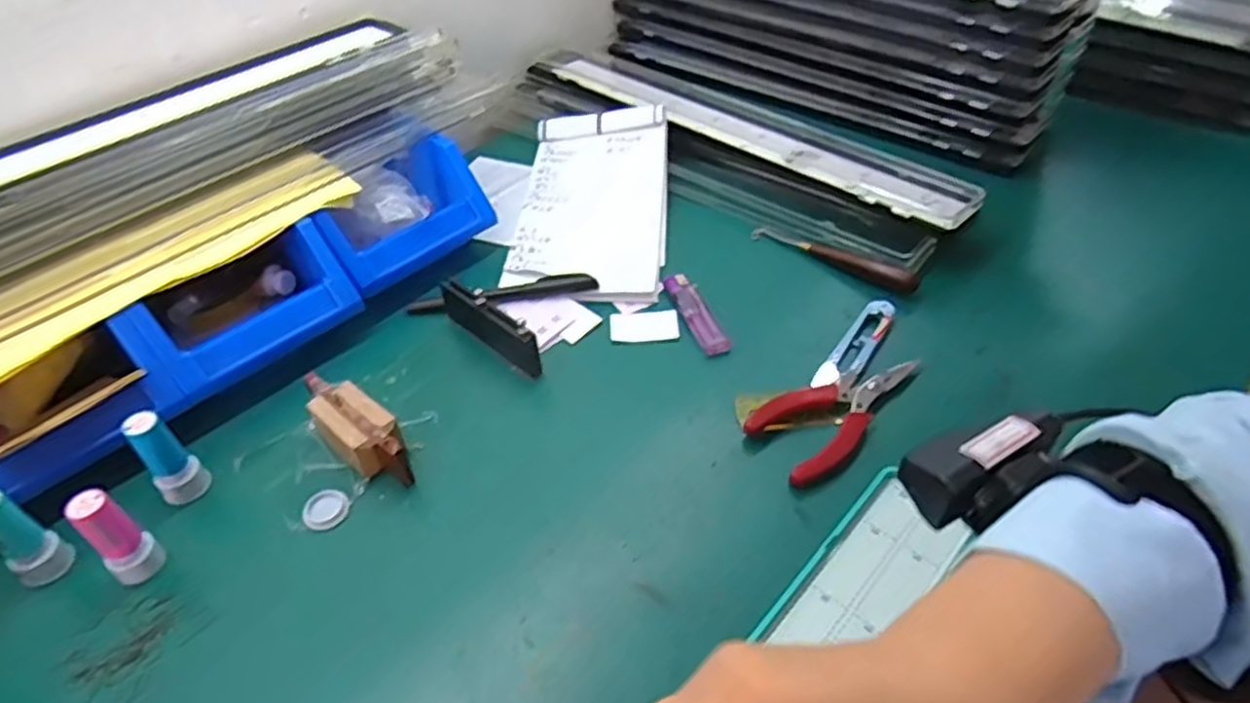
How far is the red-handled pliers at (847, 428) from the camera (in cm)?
44.9
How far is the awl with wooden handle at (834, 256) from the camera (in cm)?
55.0
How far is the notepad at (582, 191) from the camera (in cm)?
59.6
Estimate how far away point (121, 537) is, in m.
0.37
